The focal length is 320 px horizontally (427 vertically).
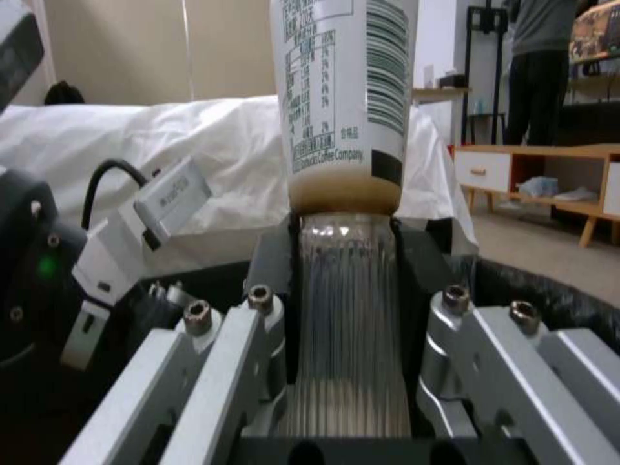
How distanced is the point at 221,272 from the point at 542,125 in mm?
2737

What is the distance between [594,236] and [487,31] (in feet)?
8.630

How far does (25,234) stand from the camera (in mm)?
148

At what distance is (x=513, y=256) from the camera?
1532 mm

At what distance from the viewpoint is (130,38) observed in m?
3.001

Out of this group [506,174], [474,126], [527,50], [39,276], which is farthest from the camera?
[474,126]

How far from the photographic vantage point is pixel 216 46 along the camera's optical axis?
323.4 centimetres

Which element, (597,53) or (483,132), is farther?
(483,132)

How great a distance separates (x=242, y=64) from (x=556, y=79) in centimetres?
277.5

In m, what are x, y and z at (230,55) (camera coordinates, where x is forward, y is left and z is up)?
(3.286, 0.868, 1.385)

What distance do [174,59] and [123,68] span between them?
47.9 centimetres

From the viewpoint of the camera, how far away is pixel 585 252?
1.508 m

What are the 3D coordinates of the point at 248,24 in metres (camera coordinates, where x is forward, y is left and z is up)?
(3.310, 0.677, 1.641)

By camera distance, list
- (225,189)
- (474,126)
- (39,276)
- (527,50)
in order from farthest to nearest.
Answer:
(474,126), (527,50), (225,189), (39,276)

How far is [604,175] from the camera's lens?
146.3 centimetres

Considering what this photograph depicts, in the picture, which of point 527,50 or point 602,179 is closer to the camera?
point 602,179

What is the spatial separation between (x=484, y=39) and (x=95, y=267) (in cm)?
455.2

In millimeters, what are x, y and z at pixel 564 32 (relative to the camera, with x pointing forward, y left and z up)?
(2222, -1773, 1054)

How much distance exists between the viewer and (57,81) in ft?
9.380

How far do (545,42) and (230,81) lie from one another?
9.048 feet

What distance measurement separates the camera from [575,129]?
1.767 m

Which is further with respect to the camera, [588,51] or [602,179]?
[588,51]

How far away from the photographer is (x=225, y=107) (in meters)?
0.535
